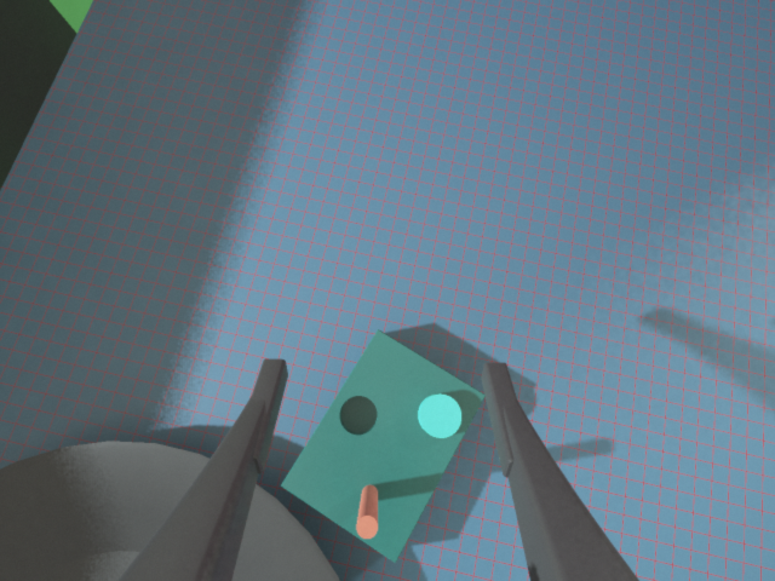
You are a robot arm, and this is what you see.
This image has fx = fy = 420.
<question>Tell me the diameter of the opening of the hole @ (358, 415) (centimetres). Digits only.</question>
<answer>2</answer>
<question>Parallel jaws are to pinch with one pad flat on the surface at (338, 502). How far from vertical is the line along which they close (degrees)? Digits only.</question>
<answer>0</answer>
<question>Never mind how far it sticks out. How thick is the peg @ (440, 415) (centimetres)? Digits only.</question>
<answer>2</answer>
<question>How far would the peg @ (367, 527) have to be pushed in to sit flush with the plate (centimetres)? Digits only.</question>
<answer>5</answer>
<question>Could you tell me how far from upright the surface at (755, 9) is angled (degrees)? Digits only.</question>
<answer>90</answer>
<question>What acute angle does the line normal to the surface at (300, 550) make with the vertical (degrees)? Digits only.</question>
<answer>20</answer>
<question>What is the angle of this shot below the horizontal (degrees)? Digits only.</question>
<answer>77</answer>
